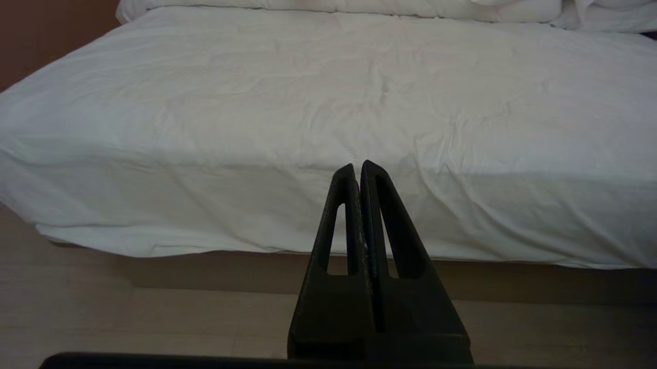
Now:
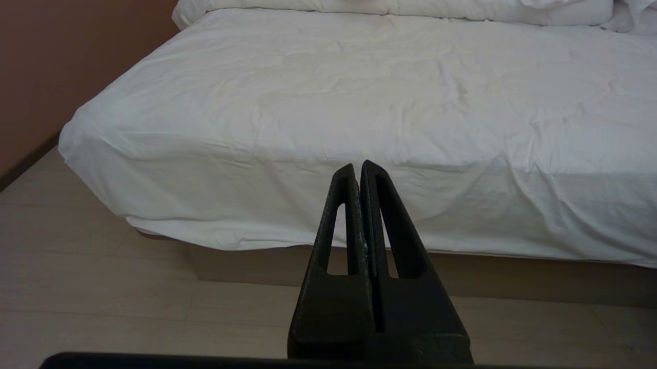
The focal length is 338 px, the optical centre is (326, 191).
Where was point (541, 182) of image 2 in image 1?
[453, 183]
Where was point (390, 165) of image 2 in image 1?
[295, 168]
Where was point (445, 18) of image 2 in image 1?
[396, 16]
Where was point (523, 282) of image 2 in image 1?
[464, 283]
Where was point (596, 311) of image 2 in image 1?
[538, 310]
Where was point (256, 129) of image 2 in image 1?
[158, 132]
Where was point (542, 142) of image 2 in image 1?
[456, 142]
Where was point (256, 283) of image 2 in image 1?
[193, 289]
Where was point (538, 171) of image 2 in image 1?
[448, 172]
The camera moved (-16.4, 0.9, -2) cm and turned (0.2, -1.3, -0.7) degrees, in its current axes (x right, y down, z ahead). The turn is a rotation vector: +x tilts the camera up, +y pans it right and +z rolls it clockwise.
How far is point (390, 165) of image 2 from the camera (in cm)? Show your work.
Match in image 1: (295, 168)
Lens distortion: small
Corrected for the turn = (295, 168) rotated by (-0.2, 1.3, 0.7) degrees = (303, 169)
Shift in x = 303 - 390 = -87 px
Pixels from centre = 303 - 326 = -23 px
Depth = (focal length · move right - pixels from centre · move ahead) / shift = (338 · (-16.4) - (-23) · (-2)) / (-87) = (-5543.2 - 46) / (-87) = -5589.2 / (-87) = 64.2 cm
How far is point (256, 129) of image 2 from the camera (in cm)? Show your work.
Match in image 1: (158, 132)
Lens distortion: small
Corrected for the turn = (158, 132) rotated by (-0.2, 1.3, 0.7) degrees = (168, 132)
Shift in x = 168 - 256 = -88 px
Pixels from centre = 168 - 326 = -158 px
Depth = (focal length · move right - pixels from centre · move ahead) / shift = (338 · (-16.4) - (-158) · (-2)) / (-88) = (-5543.2 - 316) / (-88) = -5859.2 / (-88) = 66.6 cm
